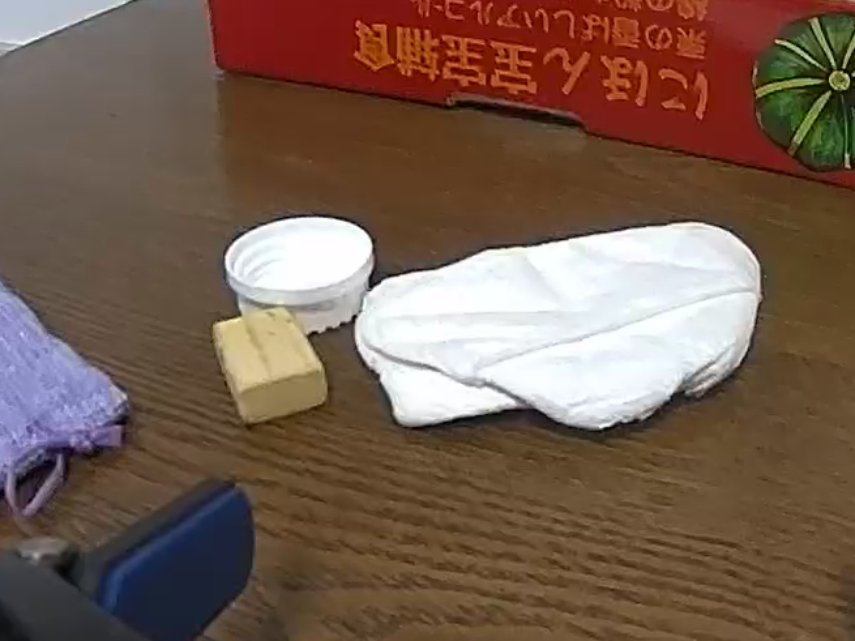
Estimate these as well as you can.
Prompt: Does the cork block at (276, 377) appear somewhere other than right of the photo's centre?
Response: yes

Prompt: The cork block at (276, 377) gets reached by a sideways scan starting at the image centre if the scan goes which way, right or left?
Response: left

